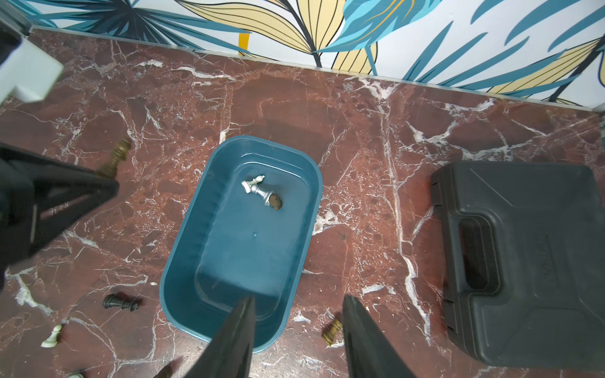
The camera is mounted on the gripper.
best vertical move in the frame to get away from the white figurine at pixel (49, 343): up
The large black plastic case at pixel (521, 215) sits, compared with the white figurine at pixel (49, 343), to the right in the photo.
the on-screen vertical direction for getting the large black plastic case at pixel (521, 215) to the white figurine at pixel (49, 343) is down
